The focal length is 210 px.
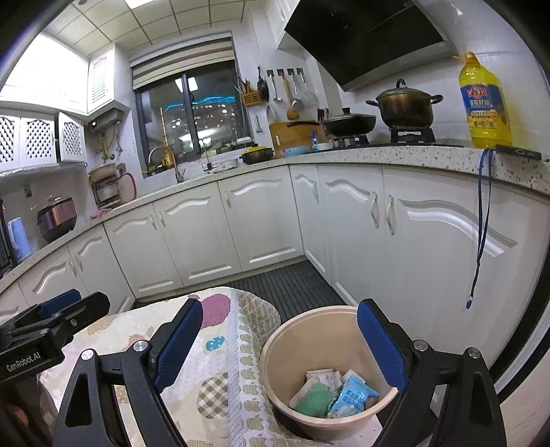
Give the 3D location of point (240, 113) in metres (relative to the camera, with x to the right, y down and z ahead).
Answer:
(-0.338, -1.241, 1.713)

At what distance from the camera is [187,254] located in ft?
4.54

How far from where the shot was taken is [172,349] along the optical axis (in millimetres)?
73

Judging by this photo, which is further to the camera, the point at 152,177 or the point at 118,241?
the point at 152,177

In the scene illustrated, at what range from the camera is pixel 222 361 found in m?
0.28

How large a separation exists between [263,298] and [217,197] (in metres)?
0.70

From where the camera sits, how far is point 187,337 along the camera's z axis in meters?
0.09

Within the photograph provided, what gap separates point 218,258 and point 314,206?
0.76m

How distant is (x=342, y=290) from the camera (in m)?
0.98

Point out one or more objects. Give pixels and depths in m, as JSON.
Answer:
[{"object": "blue packet", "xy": [354, 395], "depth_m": 0.352}, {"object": "beige bin", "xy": [321, 347], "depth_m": 0.468}, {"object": "green packet", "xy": [315, 401], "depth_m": 0.356}]

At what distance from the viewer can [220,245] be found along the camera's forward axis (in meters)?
1.41

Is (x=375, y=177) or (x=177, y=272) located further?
(x=177, y=272)

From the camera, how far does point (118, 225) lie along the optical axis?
1.19 metres

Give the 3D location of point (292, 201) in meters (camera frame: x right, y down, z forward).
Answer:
(0.104, -0.291, 1.410)

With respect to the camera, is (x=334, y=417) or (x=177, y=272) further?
(x=177, y=272)

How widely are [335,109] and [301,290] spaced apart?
4.443 ft

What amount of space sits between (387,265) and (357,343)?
0.859ft

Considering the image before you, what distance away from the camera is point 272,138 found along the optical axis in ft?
4.72
